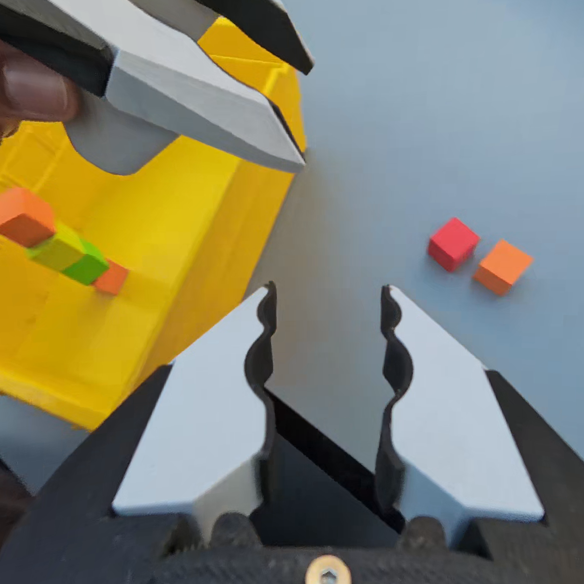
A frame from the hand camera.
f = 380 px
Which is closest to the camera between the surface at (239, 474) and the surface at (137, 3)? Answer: surface at (239, 474)
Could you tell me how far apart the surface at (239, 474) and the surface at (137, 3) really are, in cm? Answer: 16.5
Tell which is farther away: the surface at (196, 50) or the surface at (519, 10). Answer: surface at (519, 10)
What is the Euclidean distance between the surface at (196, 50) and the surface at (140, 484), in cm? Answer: 11.3
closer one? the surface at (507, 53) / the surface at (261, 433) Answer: surface at (261, 433)
